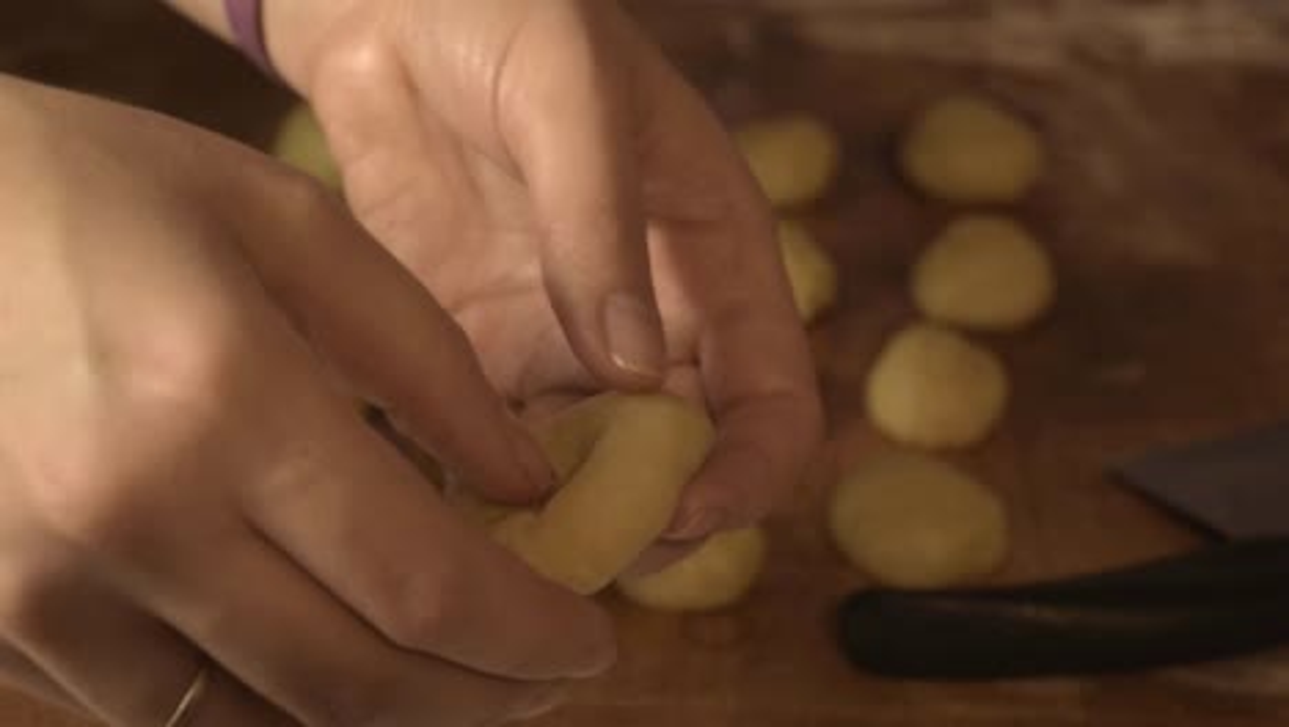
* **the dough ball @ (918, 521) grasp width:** 0.034 m
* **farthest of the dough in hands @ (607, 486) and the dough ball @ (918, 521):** the dough ball
